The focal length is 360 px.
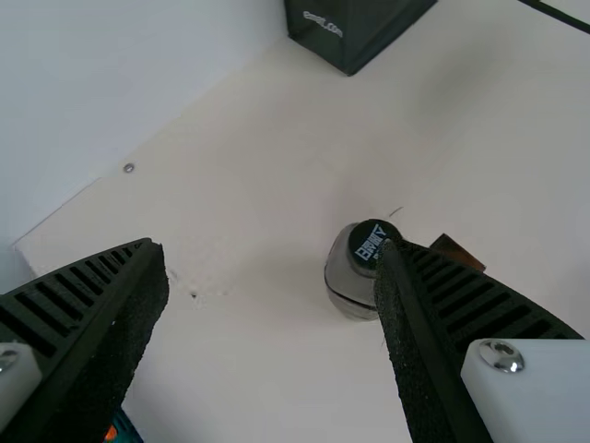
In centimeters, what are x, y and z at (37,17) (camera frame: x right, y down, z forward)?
(-23.9, -18.4, 33.0)

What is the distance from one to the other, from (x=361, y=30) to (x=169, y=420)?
20.53 inches

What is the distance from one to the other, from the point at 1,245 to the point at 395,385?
50.0 centimetres

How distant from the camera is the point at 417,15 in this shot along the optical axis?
0.544 m

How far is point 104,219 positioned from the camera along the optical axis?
46.7 cm

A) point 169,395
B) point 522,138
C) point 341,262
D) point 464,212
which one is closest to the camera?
point 341,262

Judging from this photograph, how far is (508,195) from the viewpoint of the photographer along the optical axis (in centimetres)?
42.9

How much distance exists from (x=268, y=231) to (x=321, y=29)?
0.294m

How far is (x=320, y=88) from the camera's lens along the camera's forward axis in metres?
0.519

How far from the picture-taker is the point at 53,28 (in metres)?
0.345

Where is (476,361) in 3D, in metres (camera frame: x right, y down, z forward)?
(0.033, 0.027, 0.065)

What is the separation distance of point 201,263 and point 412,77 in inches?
15.21

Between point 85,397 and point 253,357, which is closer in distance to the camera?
point 85,397

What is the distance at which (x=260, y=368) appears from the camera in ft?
1.249

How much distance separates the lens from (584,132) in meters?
0.453

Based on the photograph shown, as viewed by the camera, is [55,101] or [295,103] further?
[295,103]

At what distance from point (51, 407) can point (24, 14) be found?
395mm

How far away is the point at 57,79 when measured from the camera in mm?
375

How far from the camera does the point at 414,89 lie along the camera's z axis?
0.502m

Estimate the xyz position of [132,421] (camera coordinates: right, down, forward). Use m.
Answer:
(-0.170, 0.214, 0.372)

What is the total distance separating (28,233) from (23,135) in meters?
0.149

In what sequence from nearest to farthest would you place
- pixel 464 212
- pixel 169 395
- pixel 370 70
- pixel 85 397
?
pixel 85 397, pixel 169 395, pixel 464 212, pixel 370 70

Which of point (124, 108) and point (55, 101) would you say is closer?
point (55, 101)
